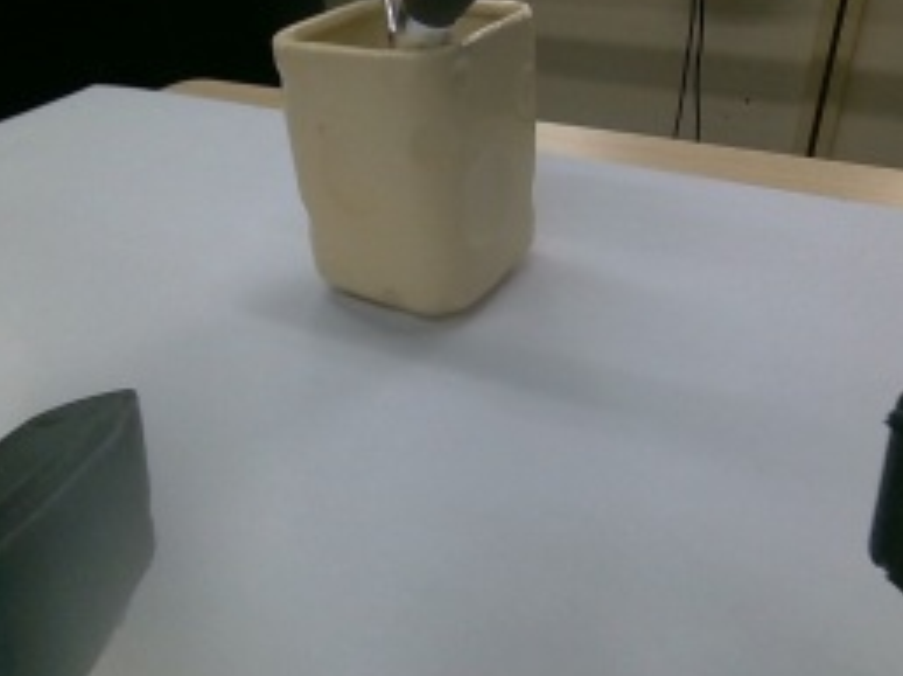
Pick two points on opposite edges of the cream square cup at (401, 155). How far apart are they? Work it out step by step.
True size ≈ 9.7 cm
Edge pixels: (292, 155), (533, 155)
Size in pixels = 533 - 292 = 241 px
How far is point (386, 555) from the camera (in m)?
0.221
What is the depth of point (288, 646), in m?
0.199
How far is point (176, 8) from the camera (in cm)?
119.3
